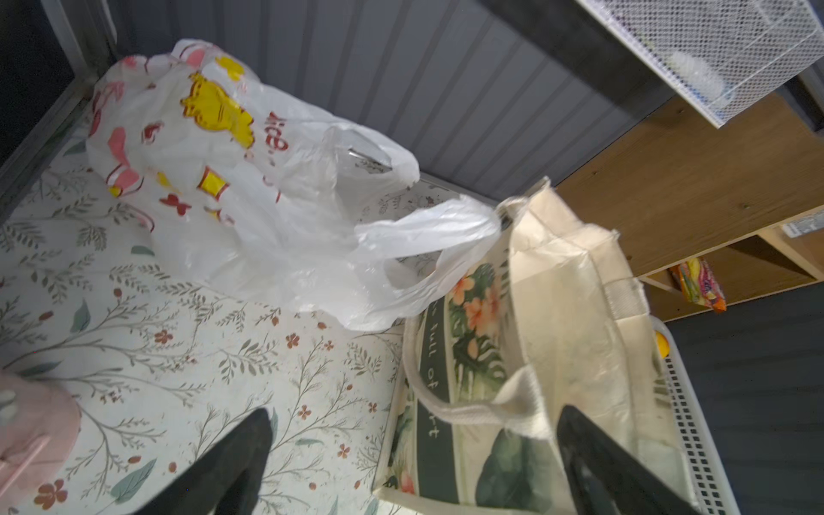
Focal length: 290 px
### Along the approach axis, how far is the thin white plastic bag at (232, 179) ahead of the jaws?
Approx. 6.5 inches.

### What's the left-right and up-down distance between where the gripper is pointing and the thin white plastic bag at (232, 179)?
Left: 5.3 inches / up: 1.5 inches.

